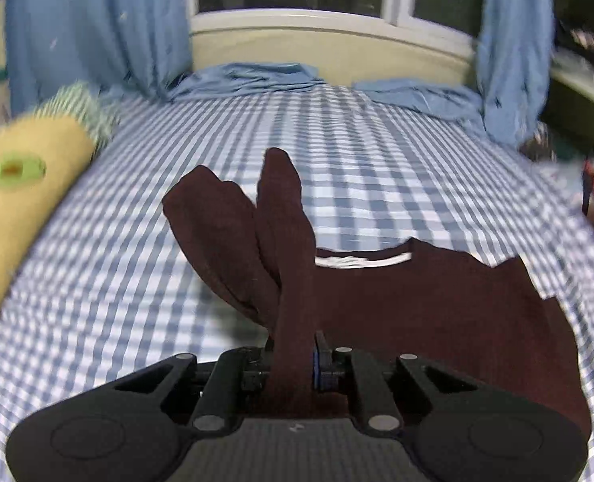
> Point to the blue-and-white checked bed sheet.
(374, 148)
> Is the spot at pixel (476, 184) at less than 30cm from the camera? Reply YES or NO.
NO
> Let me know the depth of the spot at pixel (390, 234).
around 43.3cm
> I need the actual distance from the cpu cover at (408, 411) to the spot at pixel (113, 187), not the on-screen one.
I don't see any cpu cover in this image.
